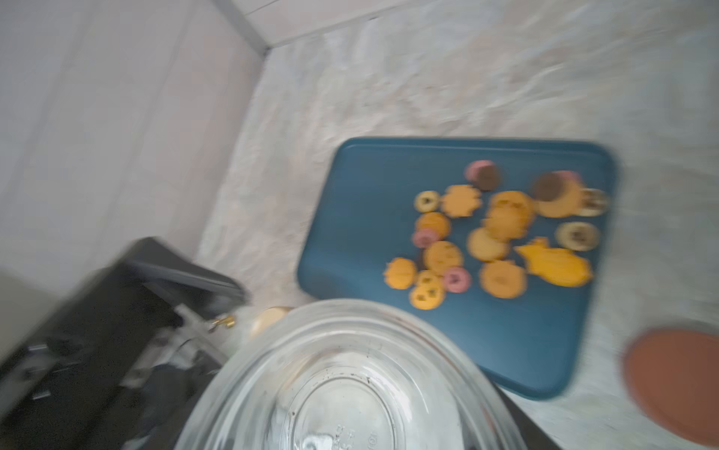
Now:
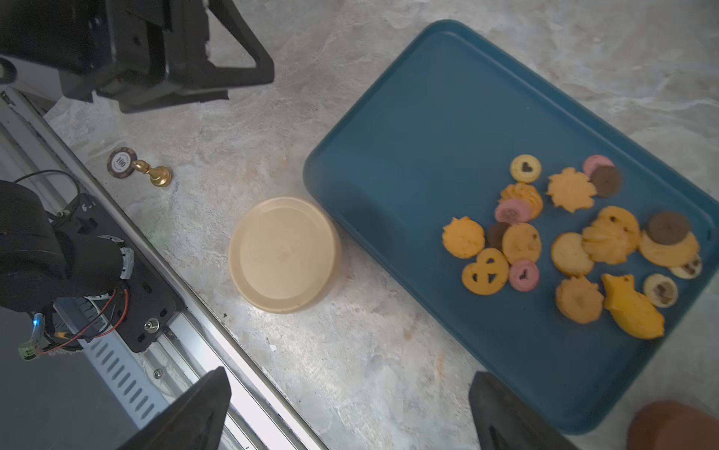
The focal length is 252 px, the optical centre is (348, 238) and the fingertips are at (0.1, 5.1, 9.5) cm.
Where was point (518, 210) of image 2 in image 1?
[426, 236]
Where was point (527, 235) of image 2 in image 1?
[441, 249]
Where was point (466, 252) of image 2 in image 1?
[405, 282]
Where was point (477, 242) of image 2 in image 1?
[409, 272]
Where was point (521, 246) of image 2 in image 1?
[442, 259]
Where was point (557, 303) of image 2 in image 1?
[485, 290]
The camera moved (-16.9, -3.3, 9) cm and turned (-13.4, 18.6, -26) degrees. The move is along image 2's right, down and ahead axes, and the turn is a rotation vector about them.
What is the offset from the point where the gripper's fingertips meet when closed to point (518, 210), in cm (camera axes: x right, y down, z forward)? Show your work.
In image 1: (426, 236)
Lens distortion: small
With the camera's turn undone = (426, 236) rotated by (13.4, -18.6, 26) degrees = (351, 195)
Parallax in x = 351 − 518 = -167 px
Pixels from centre = 351 − 348 = 3 px
Depth = (focal length × move right − pixels from centre × move ahead) / parallax = (252 × (-16.9) − 3 × 9) / (-167) = (-4258.8 − 27) / (-167) = -4285.8 / (-167) = 25.7 cm
Right of the camera ≈ 17.4 cm
Down from the camera ≈ -2.7 cm
Offset = (right, down, depth) − fingertips = (17.4, -2.7, 25.7) − (0.1, 5.1, 9.5) = (17.3, -7.8, 16.2) cm
Is that point where the fingertips would close? no
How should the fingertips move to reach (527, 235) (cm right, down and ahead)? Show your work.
In image 1: (441, 249)
Lens distortion: small
With the camera's turn undone = (441, 249) rotated by (13.4, -18.6, 26) degrees = (357, 212)
Parallax in x = 357 − 527 = -170 px
Pixels from centre = 357 − 348 = 9 px
Depth = (focal length × move right − pixels from centre × move ahead) / parallax = (252 × (-16.9) − 9 × 9) / (-170) = (-4258.8 − 81) / (-170) = -4339.8 / (-170) = 25.5 cm
Right of the camera = (x − centre x) × depth / focal length = (527 − 348) × 25.5 / 252 = 18.1 cm
Down from the camera = (y − centre y) × depth / focal length = (235 − 238) × 25.5 / 252 = -0.3 cm
Offset = (right, down, depth) − fingertips = (18.1, -0.3, 25.5) − (0.1, 5.1, 9.5) = (18.0, -5.4, 16.0) cm
Is that point where the fingertips would close? no
